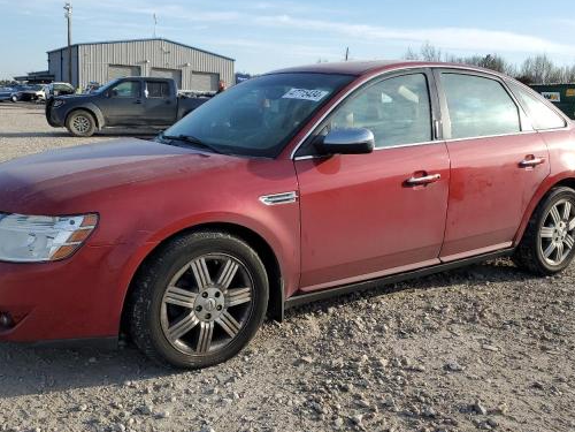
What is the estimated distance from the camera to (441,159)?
3.96m

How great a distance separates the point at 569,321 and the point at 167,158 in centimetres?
283

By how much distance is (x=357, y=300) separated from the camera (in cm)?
428

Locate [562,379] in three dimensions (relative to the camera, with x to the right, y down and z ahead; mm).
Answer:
(1466, 869, 3250)

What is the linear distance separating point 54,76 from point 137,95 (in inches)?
2473

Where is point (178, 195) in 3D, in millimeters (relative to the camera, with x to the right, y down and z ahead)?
(-549, -105, 3029)

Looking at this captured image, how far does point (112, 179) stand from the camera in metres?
3.07

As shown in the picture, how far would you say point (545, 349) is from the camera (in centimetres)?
363

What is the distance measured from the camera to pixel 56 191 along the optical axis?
9.66 feet

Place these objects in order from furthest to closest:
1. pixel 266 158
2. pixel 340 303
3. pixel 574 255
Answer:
pixel 574 255, pixel 340 303, pixel 266 158

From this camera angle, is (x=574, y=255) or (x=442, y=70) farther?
(x=574, y=255)

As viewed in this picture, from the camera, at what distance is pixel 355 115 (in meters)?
3.76

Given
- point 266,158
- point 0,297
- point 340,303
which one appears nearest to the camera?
point 0,297

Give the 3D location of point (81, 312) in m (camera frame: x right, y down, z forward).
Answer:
(-0.99, 0.46, 2.88)

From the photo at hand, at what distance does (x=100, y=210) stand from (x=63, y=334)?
2.06 feet

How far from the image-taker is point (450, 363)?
11.1 feet

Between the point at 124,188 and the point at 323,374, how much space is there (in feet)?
4.64

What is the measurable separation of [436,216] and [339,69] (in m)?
1.17

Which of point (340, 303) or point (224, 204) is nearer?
point (224, 204)

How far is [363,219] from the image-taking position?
3.63 metres

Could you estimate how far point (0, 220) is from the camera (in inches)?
114

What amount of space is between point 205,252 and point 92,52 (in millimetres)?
60790
